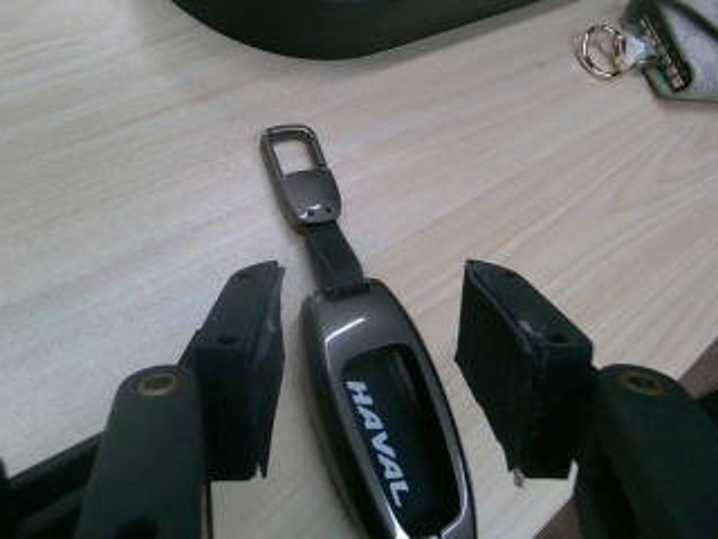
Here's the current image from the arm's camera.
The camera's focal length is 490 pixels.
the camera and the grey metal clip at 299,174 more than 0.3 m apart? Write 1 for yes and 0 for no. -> 0
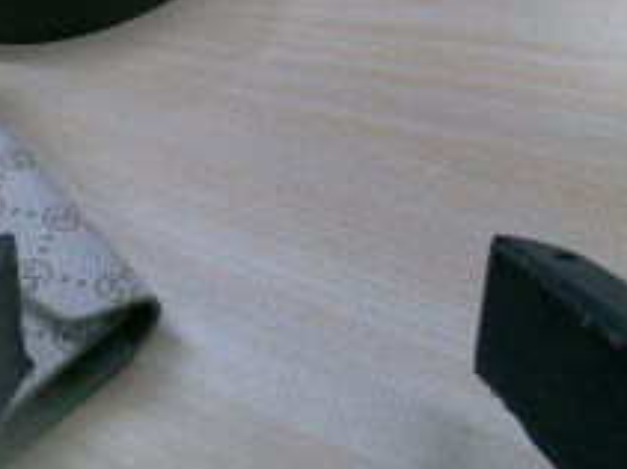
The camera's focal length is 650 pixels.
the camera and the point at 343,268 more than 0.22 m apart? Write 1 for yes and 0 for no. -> 0
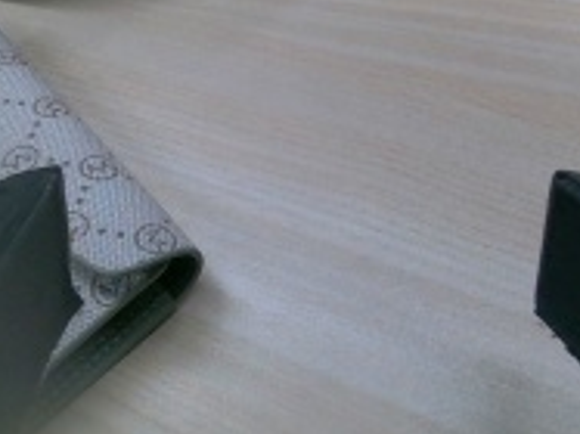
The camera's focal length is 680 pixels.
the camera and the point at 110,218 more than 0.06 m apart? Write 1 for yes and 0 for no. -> 1
